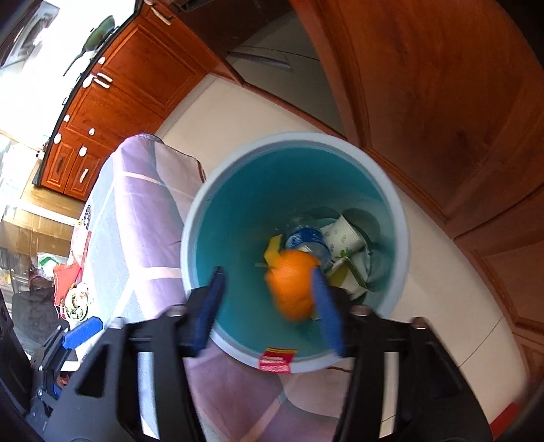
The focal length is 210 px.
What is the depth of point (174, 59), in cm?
88.5
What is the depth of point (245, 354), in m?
0.168
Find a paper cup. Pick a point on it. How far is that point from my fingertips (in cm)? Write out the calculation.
Where the fingertips would meet: at (270, 276), depth ≈ 12.9 cm
Paper cup: at (342, 240), depth ≈ 33.7 cm
Forward = object depth - fingertip depth = 33.7 - 12.9 = 20.8 cm
Right of the fingertips ≈ 12.3 cm
Down from the fingertips ≈ 0.0 cm
Total distance = √(forward² + right² + down²) = √(20.8² + 12.3² + 0.0²) = 24.2 cm
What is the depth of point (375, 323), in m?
0.063
